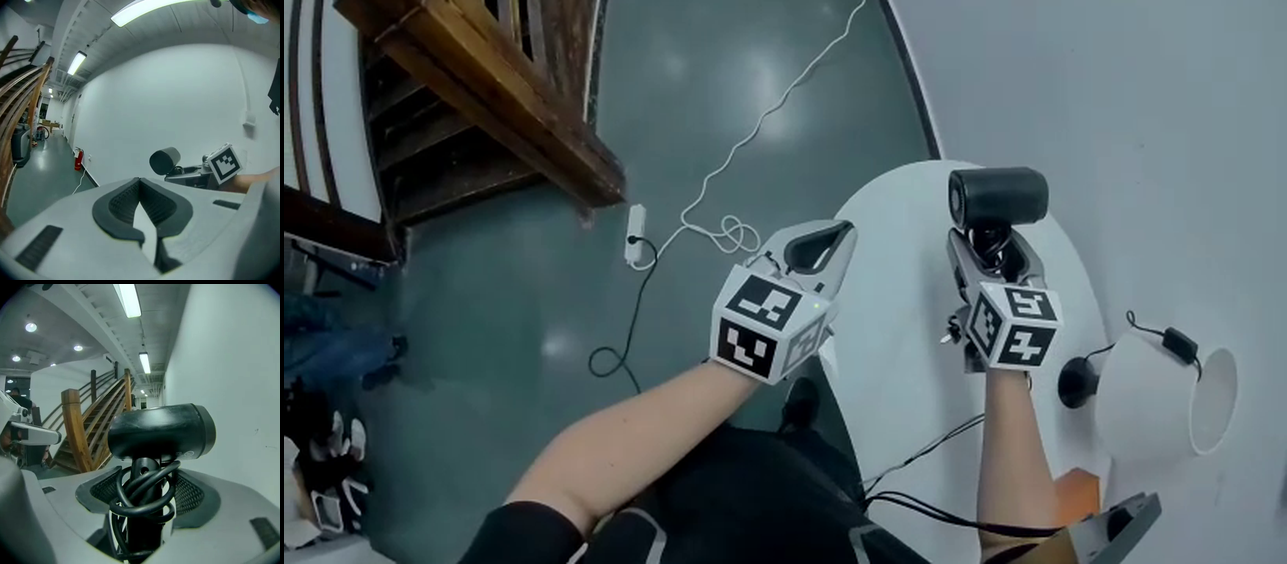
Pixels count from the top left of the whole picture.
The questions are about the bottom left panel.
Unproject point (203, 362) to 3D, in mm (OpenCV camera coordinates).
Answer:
(455, -459, 424)

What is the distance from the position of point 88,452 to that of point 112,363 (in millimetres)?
4976

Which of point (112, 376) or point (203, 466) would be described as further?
point (112, 376)

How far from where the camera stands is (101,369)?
320.3 centimetres

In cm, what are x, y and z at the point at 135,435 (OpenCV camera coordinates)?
(-0.5, 1.2, 9.0)

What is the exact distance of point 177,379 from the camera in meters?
1.188

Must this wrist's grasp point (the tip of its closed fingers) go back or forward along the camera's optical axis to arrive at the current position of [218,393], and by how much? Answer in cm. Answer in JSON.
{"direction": "forward", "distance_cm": 23.3}

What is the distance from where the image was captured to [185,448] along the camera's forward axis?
7.6cm

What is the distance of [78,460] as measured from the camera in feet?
2.833

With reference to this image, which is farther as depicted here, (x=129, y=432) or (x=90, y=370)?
(x=90, y=370)

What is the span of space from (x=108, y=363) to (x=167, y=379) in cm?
350.0

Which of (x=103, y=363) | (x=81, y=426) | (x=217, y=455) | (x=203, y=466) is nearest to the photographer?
(x=217, y=455)

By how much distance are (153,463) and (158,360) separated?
312.1 centimetres

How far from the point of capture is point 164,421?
8.4cm

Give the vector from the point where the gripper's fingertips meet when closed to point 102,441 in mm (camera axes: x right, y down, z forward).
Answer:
(-727, 279, 1405)

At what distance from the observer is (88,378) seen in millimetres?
2596

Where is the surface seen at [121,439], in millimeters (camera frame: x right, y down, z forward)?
(-21, 18, 95)

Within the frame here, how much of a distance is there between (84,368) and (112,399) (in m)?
2.072

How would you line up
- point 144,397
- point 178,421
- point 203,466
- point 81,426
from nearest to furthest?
1. point 178,421
2. point 203,466
3. point 81,426
4. point 144,397

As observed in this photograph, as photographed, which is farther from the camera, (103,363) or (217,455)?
(103,363)

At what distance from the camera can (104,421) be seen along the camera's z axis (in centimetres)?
145.4

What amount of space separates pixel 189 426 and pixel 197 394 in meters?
0.727

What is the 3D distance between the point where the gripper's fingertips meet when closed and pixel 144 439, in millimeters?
44

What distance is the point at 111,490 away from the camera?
0.252 ft

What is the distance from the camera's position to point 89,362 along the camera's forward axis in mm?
2475

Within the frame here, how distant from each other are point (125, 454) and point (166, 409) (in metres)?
0.073

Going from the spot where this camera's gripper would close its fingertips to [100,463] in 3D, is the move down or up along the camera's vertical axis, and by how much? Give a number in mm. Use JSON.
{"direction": "down", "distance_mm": 669}
